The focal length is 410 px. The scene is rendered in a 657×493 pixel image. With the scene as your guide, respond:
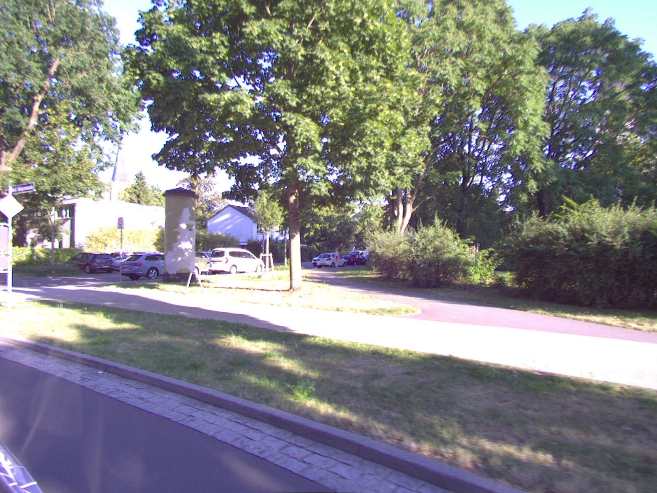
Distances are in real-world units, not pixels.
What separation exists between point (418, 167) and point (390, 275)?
27.7 feet

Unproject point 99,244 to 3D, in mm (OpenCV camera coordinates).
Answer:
(-19741, -158, 34858)

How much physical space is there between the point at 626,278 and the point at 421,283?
6.68 metres

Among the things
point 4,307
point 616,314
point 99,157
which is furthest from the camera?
point 99,157

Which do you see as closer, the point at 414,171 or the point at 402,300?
the point at 414,171

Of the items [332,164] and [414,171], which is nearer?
[332,164]

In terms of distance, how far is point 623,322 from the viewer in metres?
8.30

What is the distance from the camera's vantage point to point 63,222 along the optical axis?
38.8m

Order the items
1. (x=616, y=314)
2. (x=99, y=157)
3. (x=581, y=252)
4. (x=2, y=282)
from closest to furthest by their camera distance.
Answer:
(x=616, y=314)
(x=581, y=252)
(x=2, y=282)
(x=99, y=157)

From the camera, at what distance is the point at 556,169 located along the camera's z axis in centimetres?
2721

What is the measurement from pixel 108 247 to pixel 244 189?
26939mm

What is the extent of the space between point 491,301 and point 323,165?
614 centimetres

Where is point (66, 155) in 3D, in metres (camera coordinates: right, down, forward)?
(-16.55, -5.57, 25.53)

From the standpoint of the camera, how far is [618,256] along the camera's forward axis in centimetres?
923

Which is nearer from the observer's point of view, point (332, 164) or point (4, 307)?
point (332, 164)

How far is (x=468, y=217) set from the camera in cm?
3162

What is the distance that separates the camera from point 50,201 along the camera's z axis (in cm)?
2661

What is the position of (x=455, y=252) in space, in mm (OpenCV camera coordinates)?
(4564, 215, 14791)

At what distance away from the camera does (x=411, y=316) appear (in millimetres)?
9358

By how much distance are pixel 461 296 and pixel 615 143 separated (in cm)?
2995

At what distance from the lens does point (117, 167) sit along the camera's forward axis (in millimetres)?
35482

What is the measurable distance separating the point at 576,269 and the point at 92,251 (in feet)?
118

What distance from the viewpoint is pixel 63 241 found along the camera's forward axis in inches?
1525
